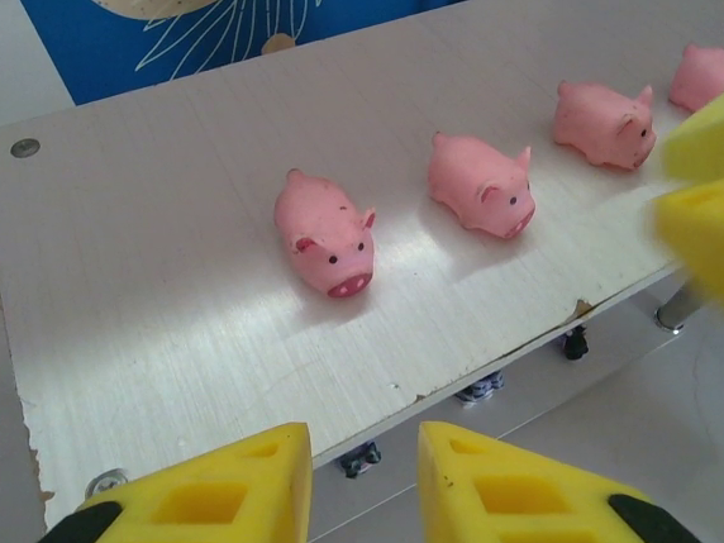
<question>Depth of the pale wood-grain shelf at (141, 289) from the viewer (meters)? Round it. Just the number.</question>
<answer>0.18</answer>
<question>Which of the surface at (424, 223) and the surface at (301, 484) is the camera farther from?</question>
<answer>surface at (424, 223)</answer>
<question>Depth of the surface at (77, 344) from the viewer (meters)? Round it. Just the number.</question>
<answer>0.17</answer>
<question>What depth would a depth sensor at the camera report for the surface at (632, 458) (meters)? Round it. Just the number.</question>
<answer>0.50</answer>
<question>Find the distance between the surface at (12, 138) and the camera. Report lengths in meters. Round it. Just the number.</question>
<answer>0.22</answer>
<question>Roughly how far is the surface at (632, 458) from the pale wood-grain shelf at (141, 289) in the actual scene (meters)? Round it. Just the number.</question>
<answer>0.51</answer>
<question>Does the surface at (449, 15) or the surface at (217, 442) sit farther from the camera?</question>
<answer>surface at (449, 15)</answer>
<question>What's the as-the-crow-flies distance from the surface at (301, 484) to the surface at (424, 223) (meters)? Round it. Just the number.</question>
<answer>0.14</answer>
